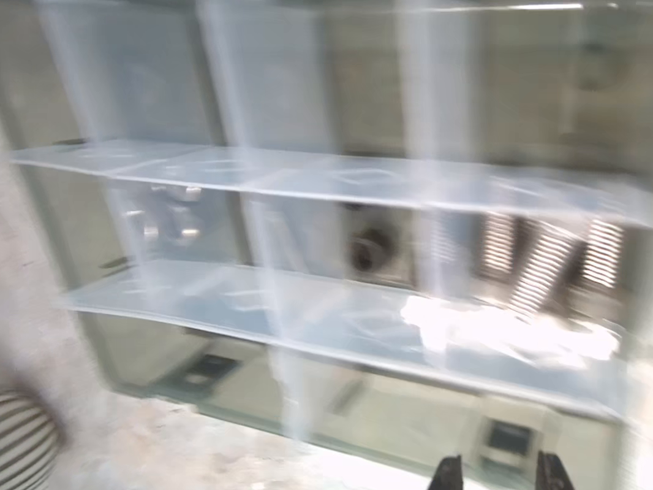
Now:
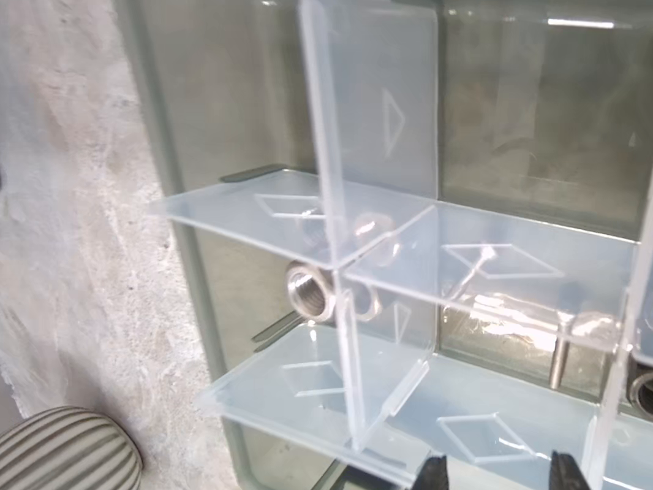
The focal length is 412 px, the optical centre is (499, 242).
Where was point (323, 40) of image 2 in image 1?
[66, 32]
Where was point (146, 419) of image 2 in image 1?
[56, 388]
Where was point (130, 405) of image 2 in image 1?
[40, 377]
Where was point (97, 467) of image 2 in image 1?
[11, 431]
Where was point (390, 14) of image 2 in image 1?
[133, 18]
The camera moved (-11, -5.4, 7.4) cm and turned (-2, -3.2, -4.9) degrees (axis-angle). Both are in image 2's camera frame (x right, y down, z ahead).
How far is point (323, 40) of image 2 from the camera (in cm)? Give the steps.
Same point in image 1: (66, 32)
Lens distortion: small, but non-square pixels can throw off triangulation
Depth by eye: about 8.9 cm
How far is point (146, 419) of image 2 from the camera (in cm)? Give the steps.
Same point in image 1: (56, 388)
Lens distortion: small, but non-square pixels can throw off triangulation
Depth by eye: about 31.9 cm
